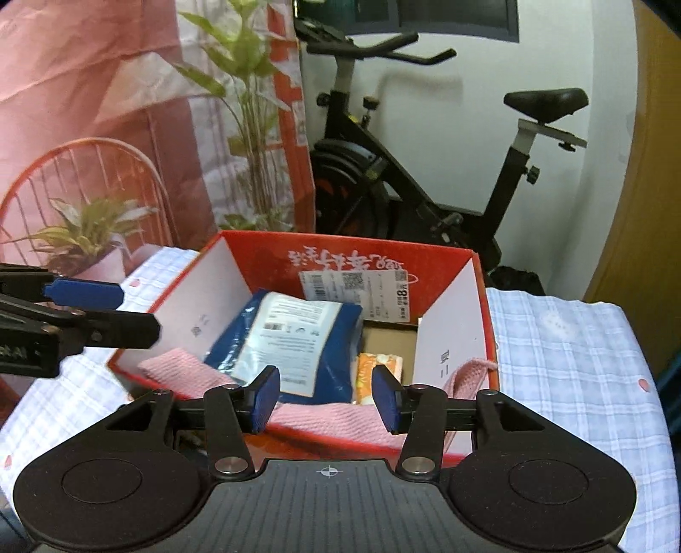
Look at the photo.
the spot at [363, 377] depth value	32 cm
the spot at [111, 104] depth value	42 cm
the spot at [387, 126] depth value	110 cm
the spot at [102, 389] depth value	35 cm
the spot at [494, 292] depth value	46 cm
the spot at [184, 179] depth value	65 cm
